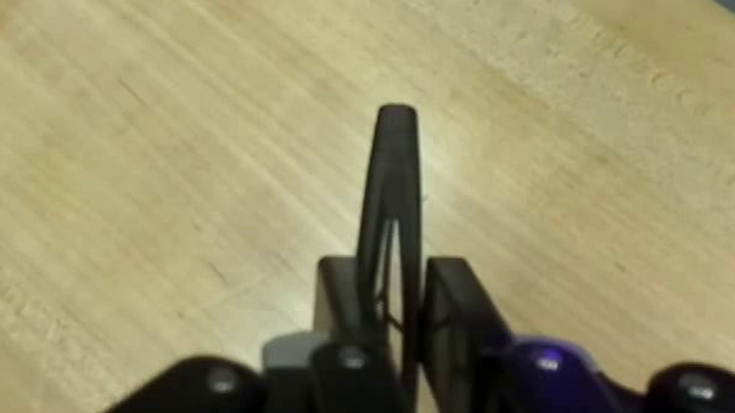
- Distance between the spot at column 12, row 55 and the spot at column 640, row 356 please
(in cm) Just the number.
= 17.6
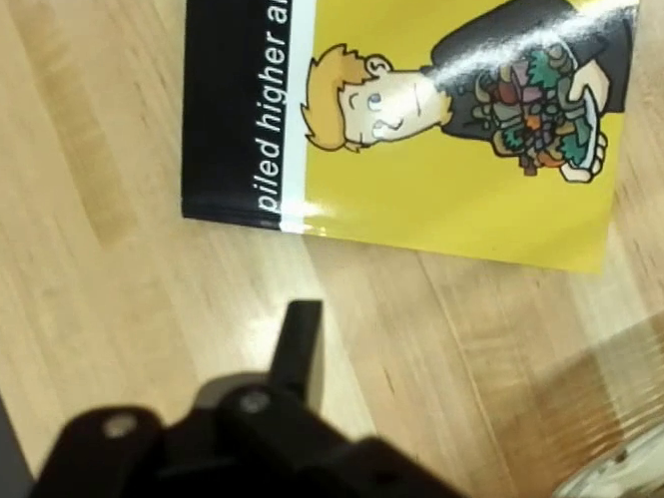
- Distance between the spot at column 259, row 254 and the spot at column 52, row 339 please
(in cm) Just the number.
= 13.4
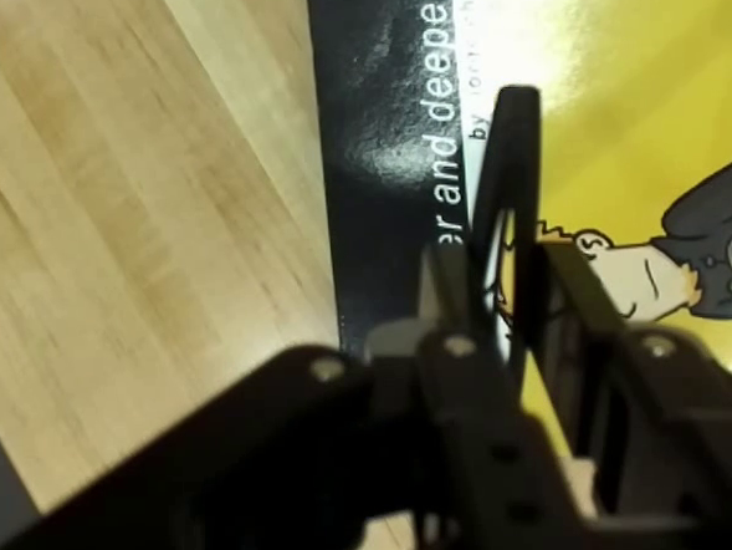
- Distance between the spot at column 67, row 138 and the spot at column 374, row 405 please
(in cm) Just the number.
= 28.9
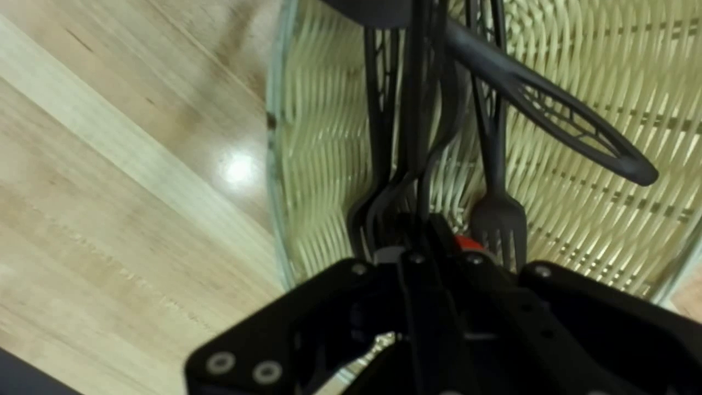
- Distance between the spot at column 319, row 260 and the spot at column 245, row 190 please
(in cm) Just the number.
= 5.7
